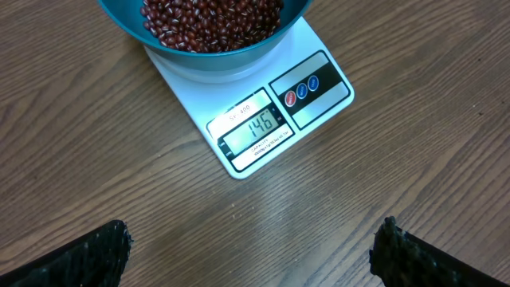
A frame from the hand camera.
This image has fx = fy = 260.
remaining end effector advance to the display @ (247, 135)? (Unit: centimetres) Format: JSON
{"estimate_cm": 15.4}
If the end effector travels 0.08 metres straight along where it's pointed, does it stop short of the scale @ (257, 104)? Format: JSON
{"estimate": true}
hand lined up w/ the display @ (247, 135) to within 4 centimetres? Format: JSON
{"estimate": true}
